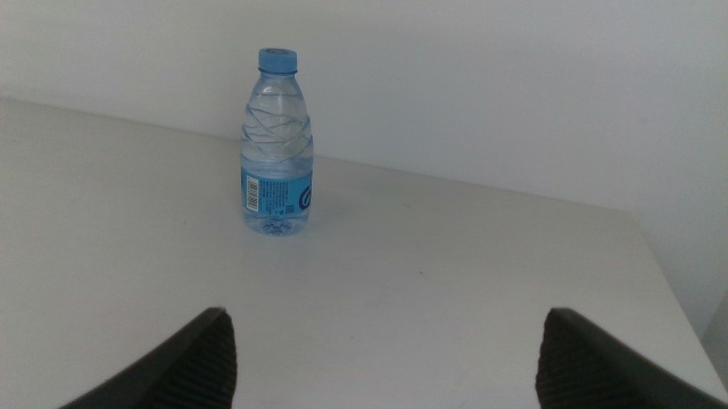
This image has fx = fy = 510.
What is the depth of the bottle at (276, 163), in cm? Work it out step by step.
True size ≈ 16.5 cm
Edge pixels: (276, 49), (276, 234)
Apparent size = 234 - 49 = 185 px
Distance = focal length × true size / apparent size = 510 × 16.5 / 185 = 45.5 cm
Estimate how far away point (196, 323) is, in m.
0.105
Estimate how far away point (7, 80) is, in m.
0.719
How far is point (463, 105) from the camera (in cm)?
60.8
